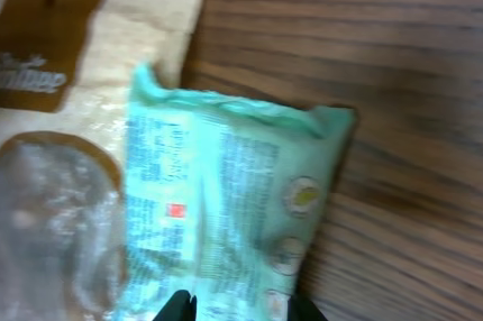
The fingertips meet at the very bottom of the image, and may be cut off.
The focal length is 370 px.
distance from fingertips to the pale green packet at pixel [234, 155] - 46 millimeters
